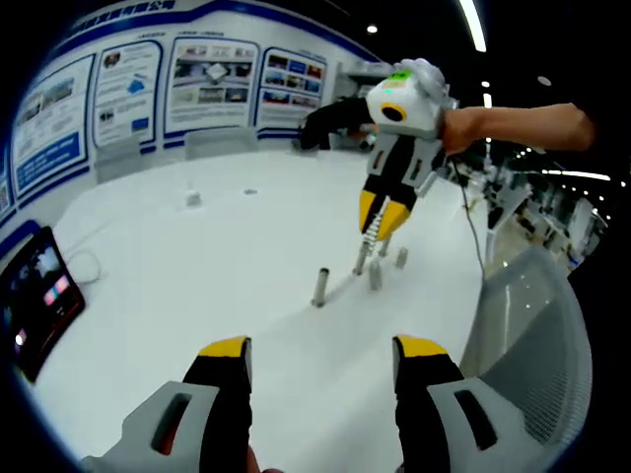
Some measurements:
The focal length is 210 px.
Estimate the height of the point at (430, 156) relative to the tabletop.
8.0 inches
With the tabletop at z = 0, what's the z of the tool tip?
4.0 inches
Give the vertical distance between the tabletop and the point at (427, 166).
7.6 inches
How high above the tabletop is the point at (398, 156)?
7.5 inches
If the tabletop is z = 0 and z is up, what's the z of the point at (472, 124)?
10.5 inches
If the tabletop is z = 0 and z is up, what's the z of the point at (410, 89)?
10.3 inches
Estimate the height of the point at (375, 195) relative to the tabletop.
5.7 inches
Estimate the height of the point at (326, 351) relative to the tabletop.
0.0 inches
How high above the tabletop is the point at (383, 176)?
6.5 inches
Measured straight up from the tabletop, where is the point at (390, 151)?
7.6 inches
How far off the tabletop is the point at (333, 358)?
0.0 inches
